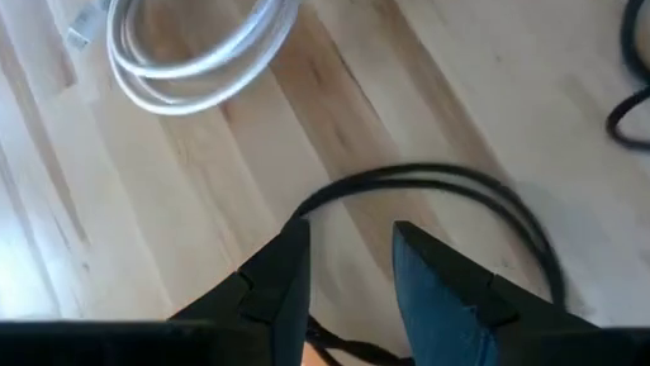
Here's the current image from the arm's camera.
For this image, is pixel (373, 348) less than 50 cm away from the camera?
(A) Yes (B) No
A
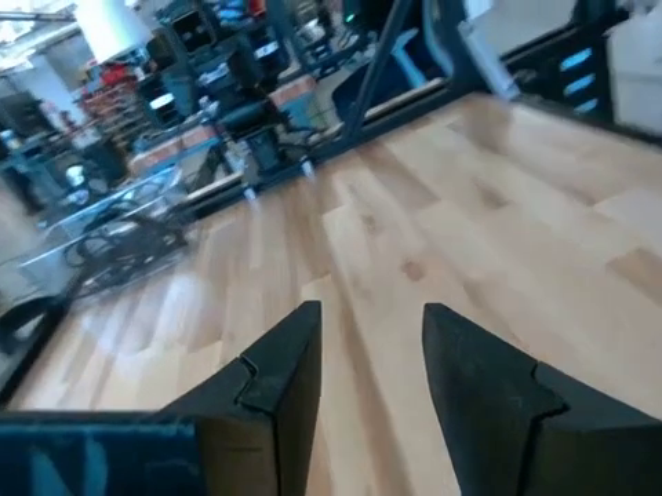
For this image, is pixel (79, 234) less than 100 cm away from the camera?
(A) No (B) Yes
B
